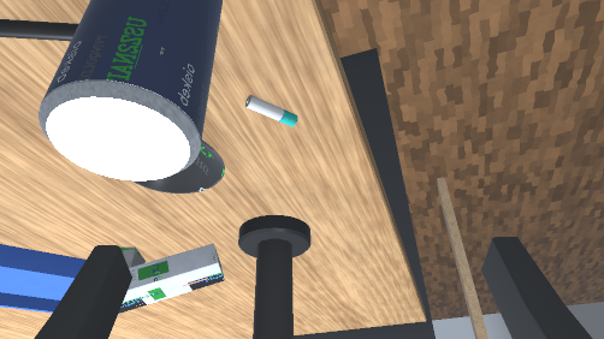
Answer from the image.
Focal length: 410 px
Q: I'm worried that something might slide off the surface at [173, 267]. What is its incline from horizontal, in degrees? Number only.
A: 90
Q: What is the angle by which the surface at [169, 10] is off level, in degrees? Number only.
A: 90
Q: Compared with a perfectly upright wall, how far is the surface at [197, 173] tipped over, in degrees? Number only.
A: 44
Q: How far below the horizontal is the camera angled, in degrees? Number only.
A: 35
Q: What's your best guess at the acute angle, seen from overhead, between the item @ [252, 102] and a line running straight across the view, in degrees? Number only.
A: 35
